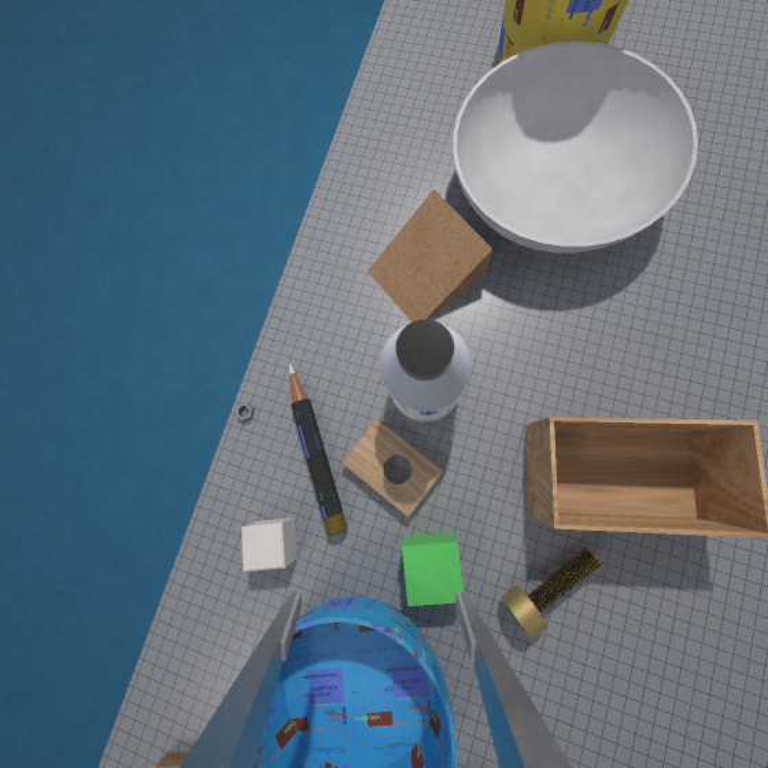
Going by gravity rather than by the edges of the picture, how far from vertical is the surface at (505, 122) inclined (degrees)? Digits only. 50
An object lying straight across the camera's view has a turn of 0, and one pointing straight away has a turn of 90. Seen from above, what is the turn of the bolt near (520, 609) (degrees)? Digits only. 37
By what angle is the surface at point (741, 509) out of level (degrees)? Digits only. 90
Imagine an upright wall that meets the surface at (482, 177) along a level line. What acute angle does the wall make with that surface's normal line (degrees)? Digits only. 37
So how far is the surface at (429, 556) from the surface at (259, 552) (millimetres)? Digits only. 119
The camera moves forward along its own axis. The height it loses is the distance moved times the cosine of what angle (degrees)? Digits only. 12
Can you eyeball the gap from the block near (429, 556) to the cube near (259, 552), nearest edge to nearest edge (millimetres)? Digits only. 84
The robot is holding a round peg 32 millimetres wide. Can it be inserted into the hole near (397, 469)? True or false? False
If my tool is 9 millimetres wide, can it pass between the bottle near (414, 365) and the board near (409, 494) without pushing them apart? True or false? True
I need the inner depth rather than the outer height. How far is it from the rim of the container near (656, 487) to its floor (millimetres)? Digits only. 61
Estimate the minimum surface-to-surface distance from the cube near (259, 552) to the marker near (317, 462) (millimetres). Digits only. 23
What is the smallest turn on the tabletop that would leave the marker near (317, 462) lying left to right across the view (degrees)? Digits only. 72
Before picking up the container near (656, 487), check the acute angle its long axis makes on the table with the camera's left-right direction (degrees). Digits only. 2
